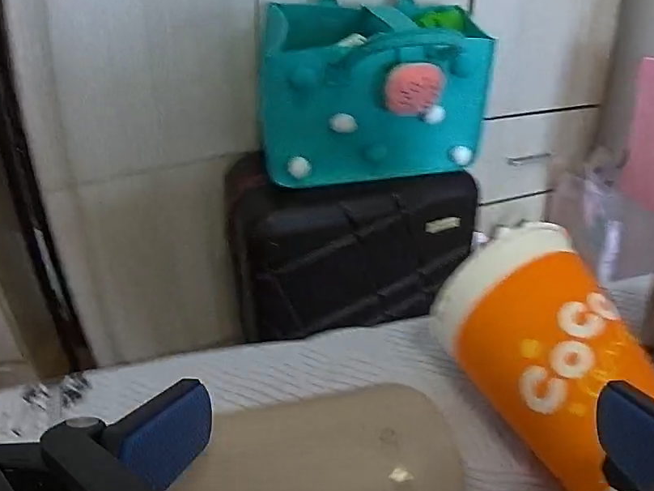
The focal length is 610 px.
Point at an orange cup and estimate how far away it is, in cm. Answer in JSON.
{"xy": [545, 360], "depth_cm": 25.3}
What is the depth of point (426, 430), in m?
0.207
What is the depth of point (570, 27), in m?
1.039
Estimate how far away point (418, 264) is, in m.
0.870
